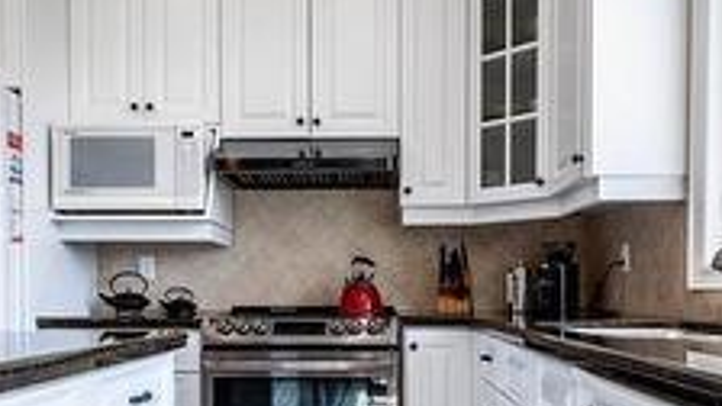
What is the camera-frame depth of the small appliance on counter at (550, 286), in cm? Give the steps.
Edges: (553, 242), (553, 321)
Actual size across the view ≈ 32.5 cm
Size in pixels = 321 − 242 = 79 px
Focal length ≈ 740 px
Distance = focal length × actual size ÷ size in pixels = 740 × 32.5 ÷ 79 = 304.4 cm
